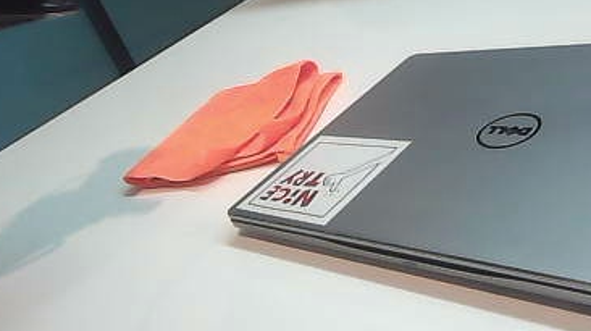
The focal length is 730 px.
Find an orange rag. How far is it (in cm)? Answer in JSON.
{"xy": [252, 125], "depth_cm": 64.5}
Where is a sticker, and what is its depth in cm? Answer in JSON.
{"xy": [317, 183], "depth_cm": 48.2}
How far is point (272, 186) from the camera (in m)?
0.503
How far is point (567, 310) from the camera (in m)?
0.327
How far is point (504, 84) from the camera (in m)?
0.502
